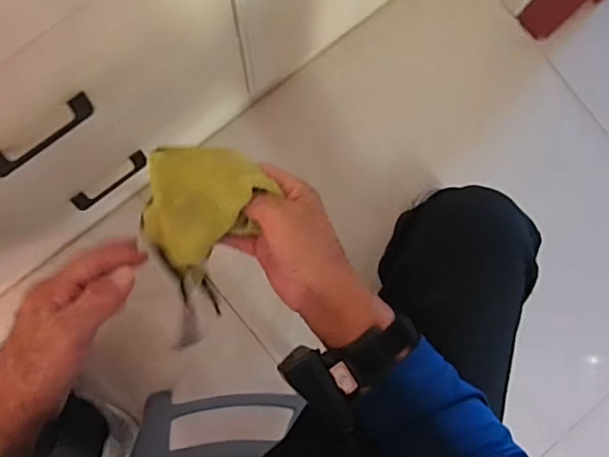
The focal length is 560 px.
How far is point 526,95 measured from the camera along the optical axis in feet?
3.449

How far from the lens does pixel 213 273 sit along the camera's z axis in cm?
95.0

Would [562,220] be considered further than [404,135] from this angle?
Yes

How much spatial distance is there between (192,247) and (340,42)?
70.7 cm

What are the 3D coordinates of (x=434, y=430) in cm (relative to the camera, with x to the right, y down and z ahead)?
(9.7, 15.0, 40.4)

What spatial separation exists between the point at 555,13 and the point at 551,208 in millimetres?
421

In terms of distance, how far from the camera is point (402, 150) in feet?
3.648

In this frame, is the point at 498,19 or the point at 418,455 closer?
the point at 418,455

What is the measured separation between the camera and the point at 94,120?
0.631 m

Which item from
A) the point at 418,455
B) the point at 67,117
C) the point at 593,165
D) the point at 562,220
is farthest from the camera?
the point at 562,220

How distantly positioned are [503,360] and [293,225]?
23.0 centimetres

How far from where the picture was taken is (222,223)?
43.4 cm

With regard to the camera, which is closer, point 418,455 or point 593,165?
point 418,455

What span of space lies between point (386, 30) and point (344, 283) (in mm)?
744

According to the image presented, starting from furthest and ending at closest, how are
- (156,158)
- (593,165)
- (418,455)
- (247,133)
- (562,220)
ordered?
(562,220) → (593,165) → (247,133) → (156,158) → (418,455)

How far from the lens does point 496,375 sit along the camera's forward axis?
1.595ft

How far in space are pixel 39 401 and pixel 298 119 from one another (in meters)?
0.703

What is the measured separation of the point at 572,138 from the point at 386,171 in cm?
36.9

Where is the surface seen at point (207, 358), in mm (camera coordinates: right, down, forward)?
(-167, 225, 966)

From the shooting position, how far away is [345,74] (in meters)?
1.059

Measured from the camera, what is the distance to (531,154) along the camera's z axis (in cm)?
111.1

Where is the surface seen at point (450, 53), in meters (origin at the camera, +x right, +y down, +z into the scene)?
(0.271, -0.323, 1.034)

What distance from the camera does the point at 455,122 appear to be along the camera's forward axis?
3.542 feet
